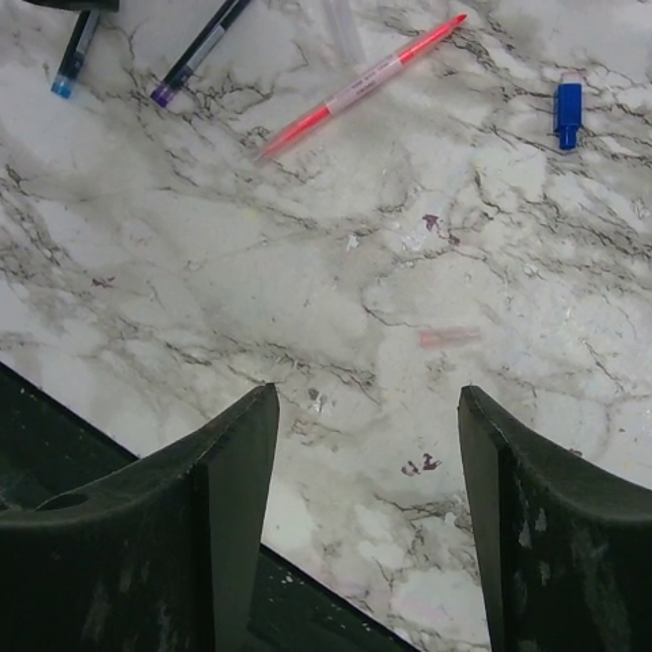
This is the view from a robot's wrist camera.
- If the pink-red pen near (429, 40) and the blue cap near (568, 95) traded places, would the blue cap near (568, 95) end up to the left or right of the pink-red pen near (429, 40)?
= left
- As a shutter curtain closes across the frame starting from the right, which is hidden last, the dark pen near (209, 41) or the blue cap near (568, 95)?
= the dark pen
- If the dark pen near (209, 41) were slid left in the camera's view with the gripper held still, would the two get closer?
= no
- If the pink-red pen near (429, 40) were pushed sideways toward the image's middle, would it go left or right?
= left
